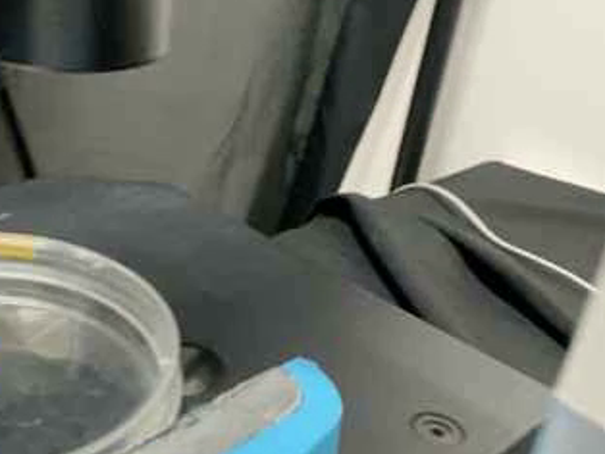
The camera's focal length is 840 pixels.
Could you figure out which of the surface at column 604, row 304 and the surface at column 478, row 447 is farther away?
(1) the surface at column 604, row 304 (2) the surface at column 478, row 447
(2)
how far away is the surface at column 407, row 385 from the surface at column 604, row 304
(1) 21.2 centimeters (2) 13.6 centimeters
(2)
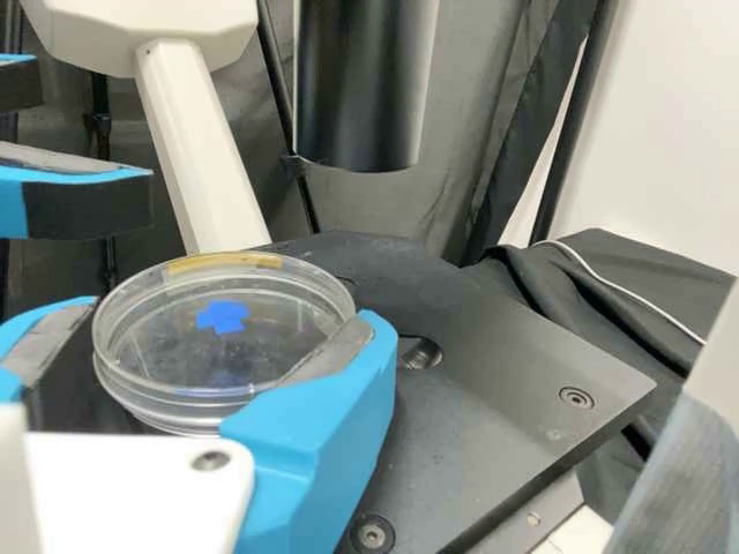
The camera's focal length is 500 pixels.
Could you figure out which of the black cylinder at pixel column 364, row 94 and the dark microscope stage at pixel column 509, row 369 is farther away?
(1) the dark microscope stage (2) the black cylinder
(1)
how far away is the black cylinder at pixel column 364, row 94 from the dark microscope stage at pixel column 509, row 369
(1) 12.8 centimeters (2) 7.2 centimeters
(1)
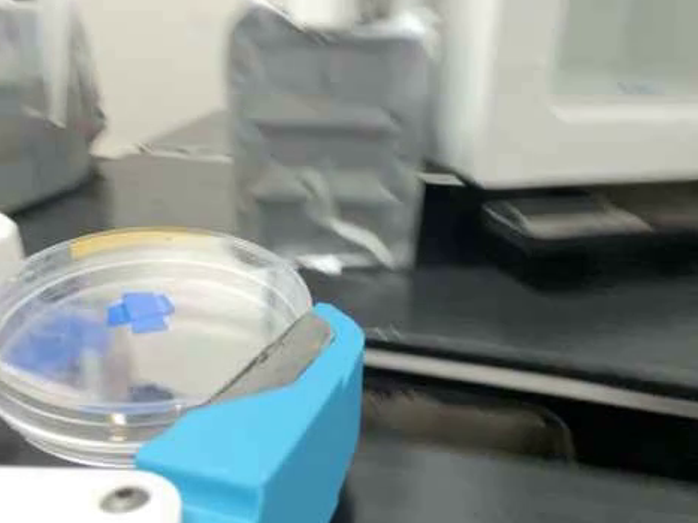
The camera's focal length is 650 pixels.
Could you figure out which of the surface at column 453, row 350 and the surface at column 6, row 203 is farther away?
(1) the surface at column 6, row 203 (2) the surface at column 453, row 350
(1)
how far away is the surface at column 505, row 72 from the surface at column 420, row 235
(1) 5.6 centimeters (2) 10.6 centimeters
(2)
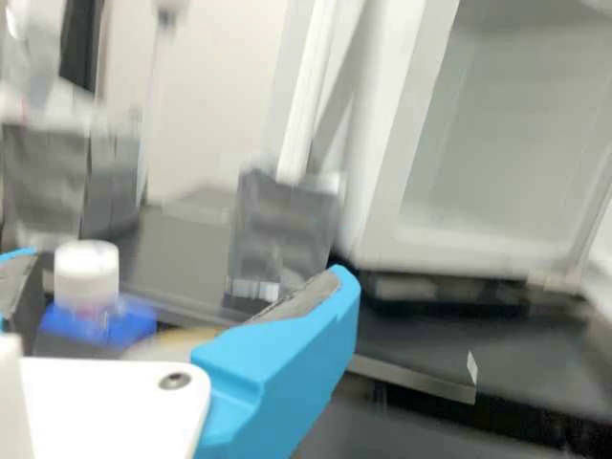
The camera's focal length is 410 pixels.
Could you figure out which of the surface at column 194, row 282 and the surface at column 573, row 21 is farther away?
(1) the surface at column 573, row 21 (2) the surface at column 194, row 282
(1)
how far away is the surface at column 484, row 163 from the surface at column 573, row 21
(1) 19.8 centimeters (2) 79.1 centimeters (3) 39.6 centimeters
(1)
